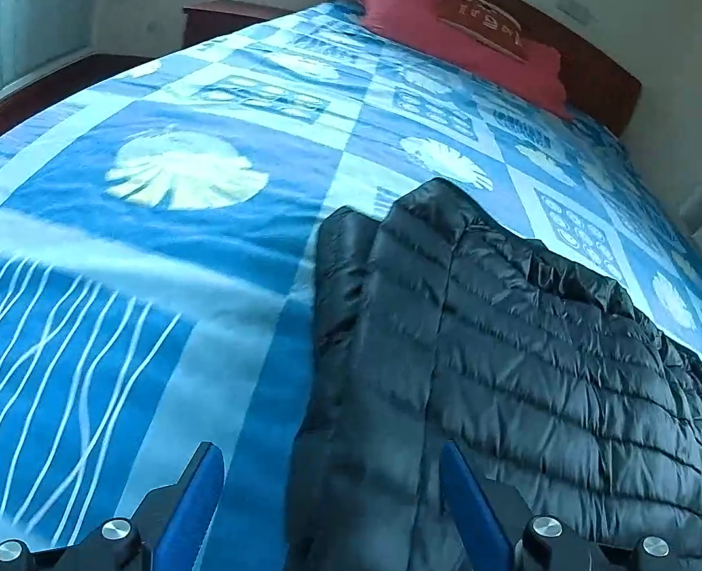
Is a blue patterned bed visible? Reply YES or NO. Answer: YES
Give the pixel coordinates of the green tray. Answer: No green tray in view
